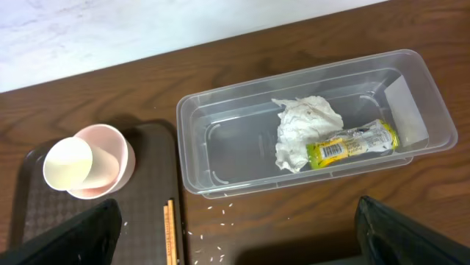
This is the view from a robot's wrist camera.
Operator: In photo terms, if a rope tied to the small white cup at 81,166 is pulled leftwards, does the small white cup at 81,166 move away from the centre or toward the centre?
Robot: away from the centre
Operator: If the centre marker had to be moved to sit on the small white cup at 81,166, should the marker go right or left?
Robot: left
